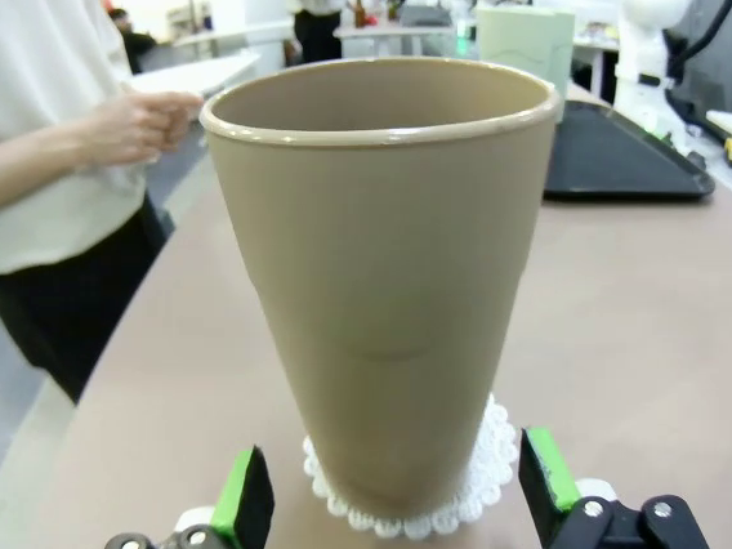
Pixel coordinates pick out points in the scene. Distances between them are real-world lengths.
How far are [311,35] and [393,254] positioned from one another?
2441 millimetres

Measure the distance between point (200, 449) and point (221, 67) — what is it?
1397 mm

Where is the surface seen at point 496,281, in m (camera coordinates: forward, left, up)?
(0.106, -0.030, -0.002)

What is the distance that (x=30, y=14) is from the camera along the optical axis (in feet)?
1.270

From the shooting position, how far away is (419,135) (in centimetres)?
7.6

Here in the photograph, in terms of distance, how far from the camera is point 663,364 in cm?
22.8

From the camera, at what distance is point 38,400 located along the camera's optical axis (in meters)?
1.322

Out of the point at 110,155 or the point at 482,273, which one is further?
the point at 110,155

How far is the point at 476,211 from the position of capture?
0.089m

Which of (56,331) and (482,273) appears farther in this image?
(56,331)

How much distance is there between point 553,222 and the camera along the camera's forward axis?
366 mm

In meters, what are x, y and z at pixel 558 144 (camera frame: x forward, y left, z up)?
(0.518, -0.231, 0.156)

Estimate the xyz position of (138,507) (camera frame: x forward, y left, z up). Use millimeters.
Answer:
(177, 103, -105)

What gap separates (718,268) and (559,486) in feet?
1.024

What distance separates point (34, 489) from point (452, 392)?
4.871 feet

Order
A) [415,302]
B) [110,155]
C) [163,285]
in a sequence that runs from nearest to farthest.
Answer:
[415,302] < [163,285] < [110,155]

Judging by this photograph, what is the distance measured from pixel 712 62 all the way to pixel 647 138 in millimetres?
3832

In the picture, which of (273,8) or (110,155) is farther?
(273,8)

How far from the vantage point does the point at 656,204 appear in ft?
1.283

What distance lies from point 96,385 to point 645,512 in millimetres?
275

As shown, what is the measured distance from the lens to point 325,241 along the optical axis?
0.090 m

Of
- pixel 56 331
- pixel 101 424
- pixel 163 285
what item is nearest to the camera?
pixel 101 424

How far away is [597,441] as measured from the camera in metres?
0.194
